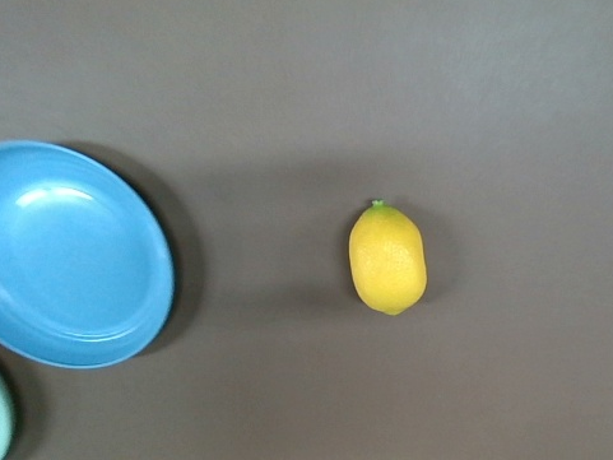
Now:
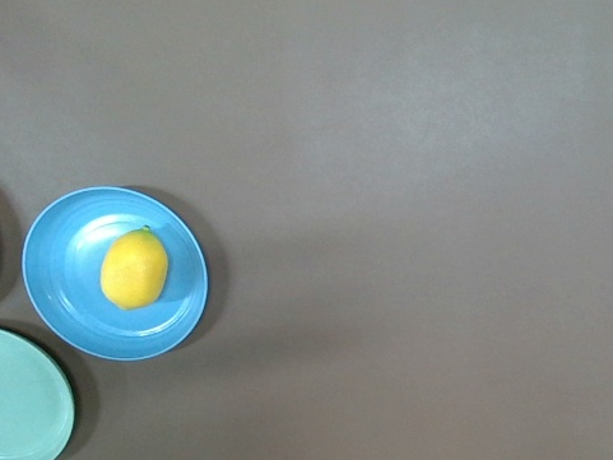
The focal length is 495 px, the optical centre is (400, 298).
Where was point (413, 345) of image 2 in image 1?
[441, 378]
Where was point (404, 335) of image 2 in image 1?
[430, 364]
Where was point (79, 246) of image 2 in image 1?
[11, 217]
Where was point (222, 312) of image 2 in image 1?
[195, 315]
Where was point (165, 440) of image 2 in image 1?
[126, 459]
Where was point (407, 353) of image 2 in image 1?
[431, 386]
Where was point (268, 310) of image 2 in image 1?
[254, 317]
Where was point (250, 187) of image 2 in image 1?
[234, 154]
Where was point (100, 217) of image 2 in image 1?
[35, 179]
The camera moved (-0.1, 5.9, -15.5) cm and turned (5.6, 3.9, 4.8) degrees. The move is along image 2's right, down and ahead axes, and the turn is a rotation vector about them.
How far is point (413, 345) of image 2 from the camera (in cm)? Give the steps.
In image 1: (441, 378)
Lens distortion: small
With the camera's turn undone = (441, 378) rotated by (-5.6, -3.9, -4.8) degrees = (416, 426)
Parallax in y = 426 − 345 = 81 px
Pixels from centre = 426 − 298 = 128 px
Depth = (focal length × move down − pixels from centre × move ahead) ÷ parallax = (495 × 5.9 − 128 × (-15.5)) ÷ 81 = (2920.5 − (-1984)) ÷ 81 = 4904.5 ÷ 81 = 60.5 cm
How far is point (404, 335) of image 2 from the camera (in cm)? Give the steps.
In image 1: (430, 364)
Lens distortion: small
With the camera's turn undone = (430, 364) rotated by (-5.6, -3.9, -4.8) degrees = (404, 412)
Parallax in y = 412 − 335 = 77 px
Pixels from centre = 412 − 298 = 114 px
Depth = (focal length × move down − pixels from centre × move ahead) ÷ parallax = (495 × 5.9 − 114 × (-15.5)) ÷ 77 = (2920.5 − (-1767)) ÷ 77 = 4687.5 ÷ 77 = 60.9 cm
